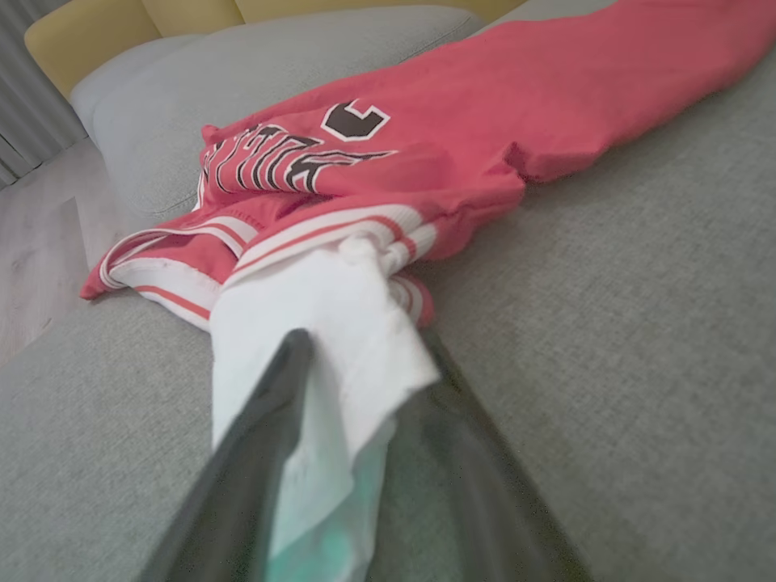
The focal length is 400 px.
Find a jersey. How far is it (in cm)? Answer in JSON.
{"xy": [397, 156], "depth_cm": 16.5}
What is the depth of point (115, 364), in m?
0.183
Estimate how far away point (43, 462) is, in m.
0.156
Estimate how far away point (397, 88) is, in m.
0.259
